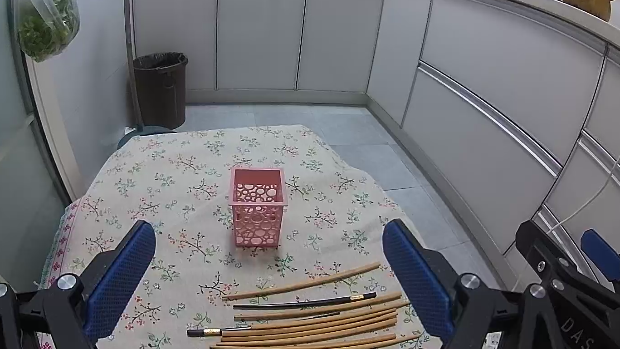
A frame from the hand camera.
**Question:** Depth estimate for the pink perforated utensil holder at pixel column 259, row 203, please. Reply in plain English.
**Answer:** About 36.0 cm from the camera.

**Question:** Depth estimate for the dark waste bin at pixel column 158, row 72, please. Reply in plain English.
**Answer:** About 100.5 cm from the camera.

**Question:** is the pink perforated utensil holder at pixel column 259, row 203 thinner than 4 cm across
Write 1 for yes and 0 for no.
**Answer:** 0

